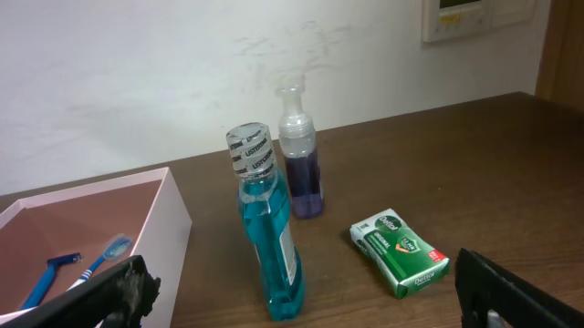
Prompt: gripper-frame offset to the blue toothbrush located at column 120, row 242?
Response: left 0.229 m / down 0.192 m / forward 0.243 m

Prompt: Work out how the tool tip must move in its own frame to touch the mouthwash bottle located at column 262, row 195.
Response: left 0.020 m / down 0.038 m / forward 0.112 m

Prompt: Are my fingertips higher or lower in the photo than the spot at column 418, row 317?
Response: higher

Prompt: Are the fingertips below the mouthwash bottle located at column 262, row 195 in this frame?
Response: yes

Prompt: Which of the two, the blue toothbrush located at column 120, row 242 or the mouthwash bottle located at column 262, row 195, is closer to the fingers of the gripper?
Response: mouthwash bottle

